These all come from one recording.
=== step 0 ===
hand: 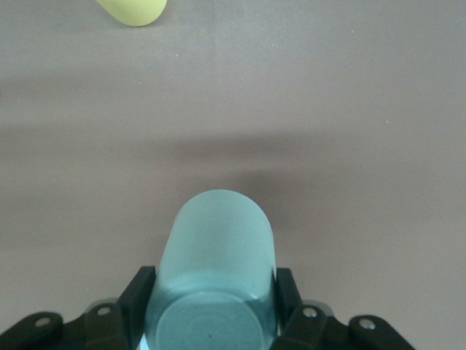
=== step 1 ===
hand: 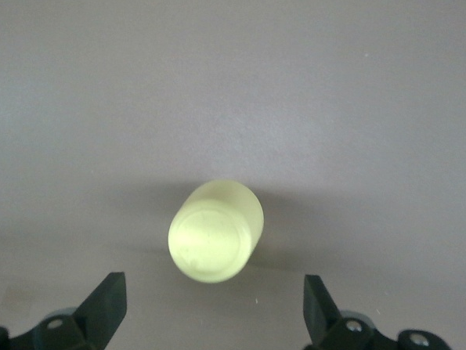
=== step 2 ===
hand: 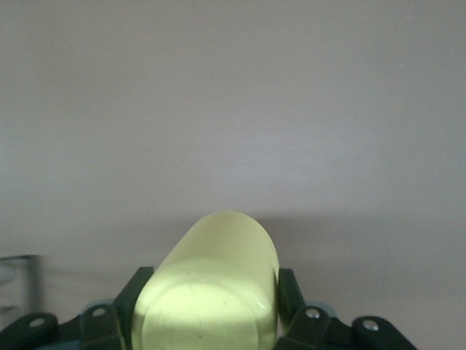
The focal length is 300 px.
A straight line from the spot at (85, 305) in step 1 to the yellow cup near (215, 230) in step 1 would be 4 in long.
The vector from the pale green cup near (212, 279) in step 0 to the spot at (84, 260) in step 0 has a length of 15 in.
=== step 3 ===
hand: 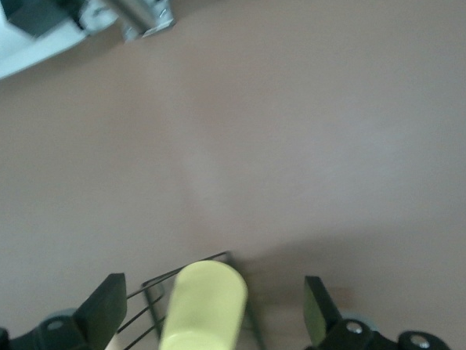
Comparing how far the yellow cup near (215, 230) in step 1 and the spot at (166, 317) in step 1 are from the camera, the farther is the spot at (166, 317) in step 1.
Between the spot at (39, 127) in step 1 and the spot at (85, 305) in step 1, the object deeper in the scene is the spot at (39, 127) in step 1.
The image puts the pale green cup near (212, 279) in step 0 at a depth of 5 in.
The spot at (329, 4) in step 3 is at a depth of 15 in.
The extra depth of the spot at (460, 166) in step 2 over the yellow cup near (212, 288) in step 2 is 7 in.
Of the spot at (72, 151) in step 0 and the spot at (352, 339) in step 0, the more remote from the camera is the spot at (72, 151) in step 0.
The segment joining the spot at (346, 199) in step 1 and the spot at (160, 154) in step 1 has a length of 7 in.
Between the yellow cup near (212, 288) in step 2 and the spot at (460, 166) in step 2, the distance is 12 in.
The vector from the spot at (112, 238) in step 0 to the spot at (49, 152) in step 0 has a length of 6 in.
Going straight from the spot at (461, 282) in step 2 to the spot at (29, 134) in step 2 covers 19 in.
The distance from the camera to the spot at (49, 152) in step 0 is 15 in.
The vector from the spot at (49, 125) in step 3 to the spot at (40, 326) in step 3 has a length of 18 in.
